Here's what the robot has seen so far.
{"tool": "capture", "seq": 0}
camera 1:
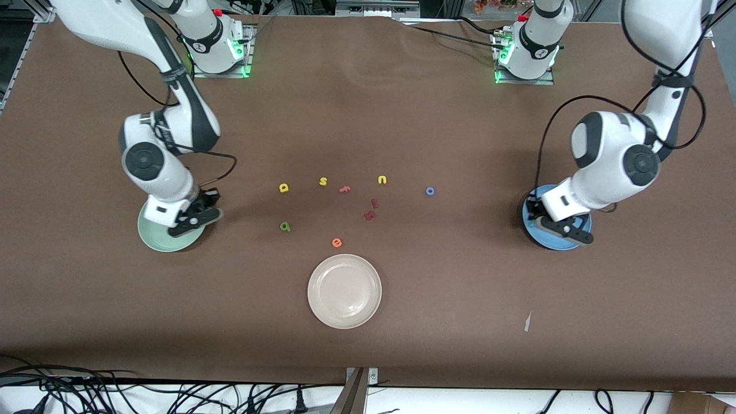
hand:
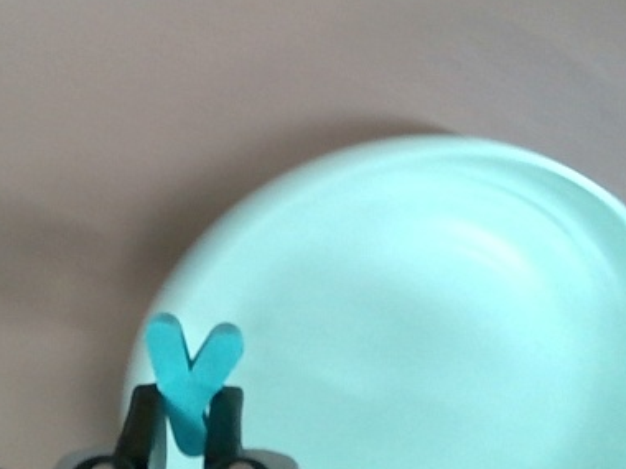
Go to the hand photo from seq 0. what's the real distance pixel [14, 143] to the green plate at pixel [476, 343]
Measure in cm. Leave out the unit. 18.1
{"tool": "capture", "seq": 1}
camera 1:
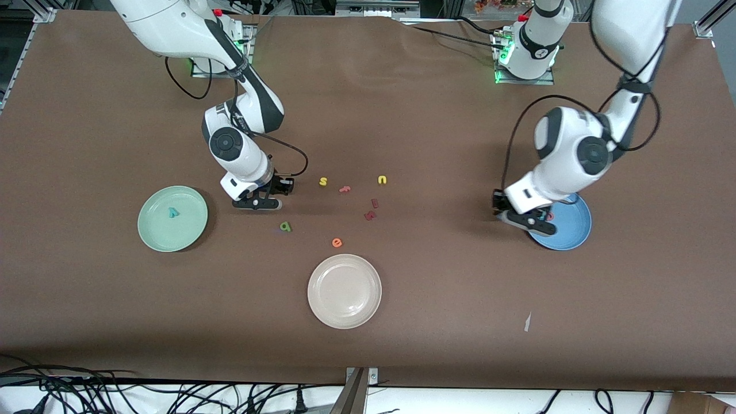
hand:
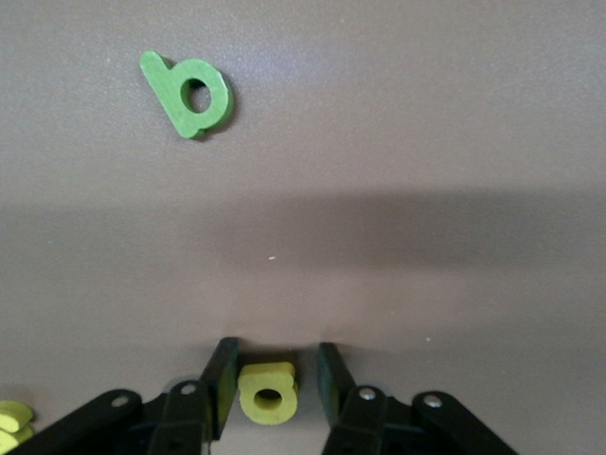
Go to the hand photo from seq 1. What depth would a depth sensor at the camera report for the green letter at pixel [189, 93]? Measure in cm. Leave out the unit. 13.5
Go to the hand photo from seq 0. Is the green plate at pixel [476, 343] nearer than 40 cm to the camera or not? yes
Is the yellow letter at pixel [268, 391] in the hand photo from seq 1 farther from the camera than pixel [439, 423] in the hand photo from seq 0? no
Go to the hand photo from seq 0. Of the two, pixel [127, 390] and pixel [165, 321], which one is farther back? pixel [127, 390]
